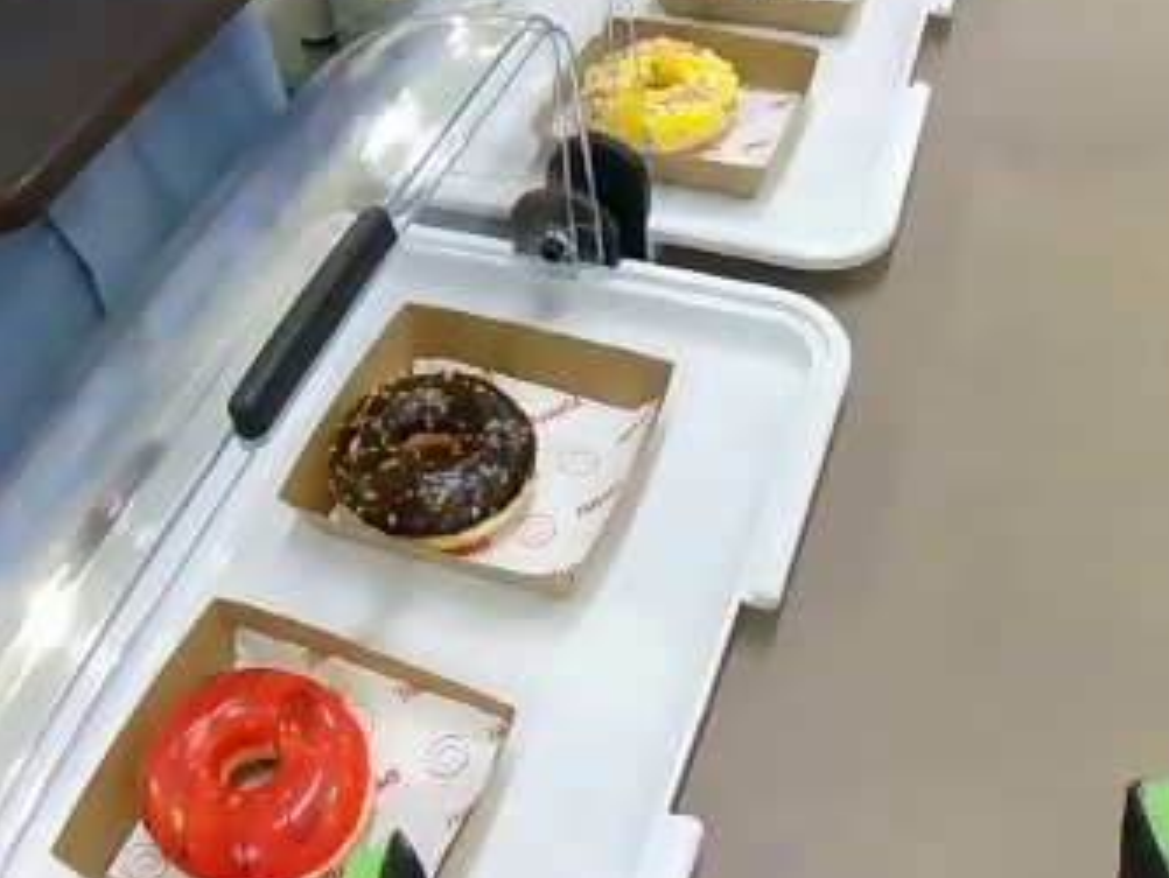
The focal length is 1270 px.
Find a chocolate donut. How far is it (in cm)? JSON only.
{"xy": [435, 452], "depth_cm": 54.6}
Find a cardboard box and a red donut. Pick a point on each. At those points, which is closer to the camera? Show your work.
Cardboard box: pixel (614, 379), depth ≈ 59.2 cm
Red donut: pixel (257, 764), depth ≈ 45.9 cm
Depths: 45.9 < 59.2
Answer: red donut
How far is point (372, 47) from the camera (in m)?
0.491
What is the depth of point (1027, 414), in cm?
60.3
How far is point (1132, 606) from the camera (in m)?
0.533
